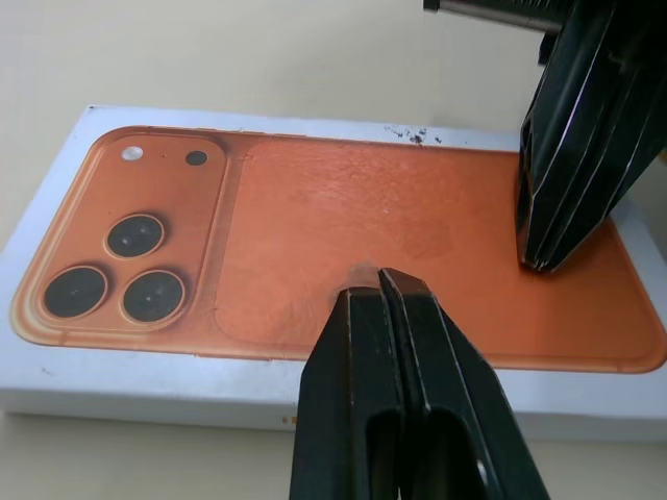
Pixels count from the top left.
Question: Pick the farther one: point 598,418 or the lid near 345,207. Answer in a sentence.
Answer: Out of point 598,418 and the lid near 345,207, the one further from the camera is the lid near 345,207.

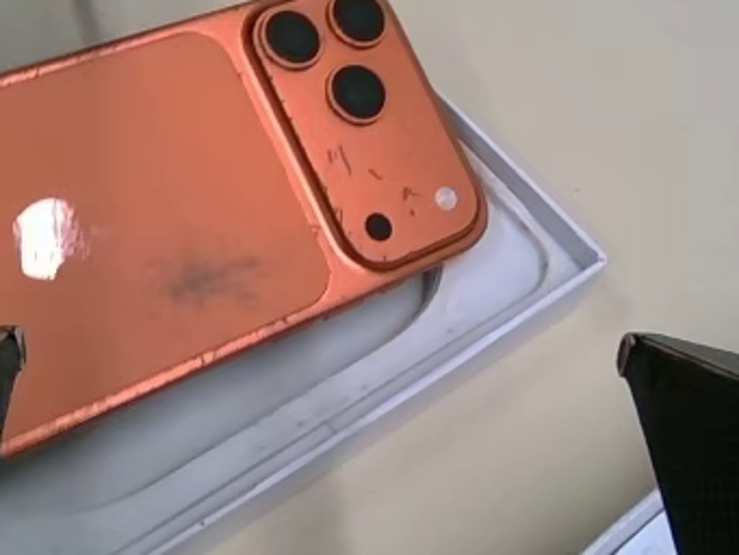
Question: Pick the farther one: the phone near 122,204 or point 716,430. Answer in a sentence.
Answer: Out of the phone near 122,204 and point 716,430, the one further from the camera is the phone near 122,204.

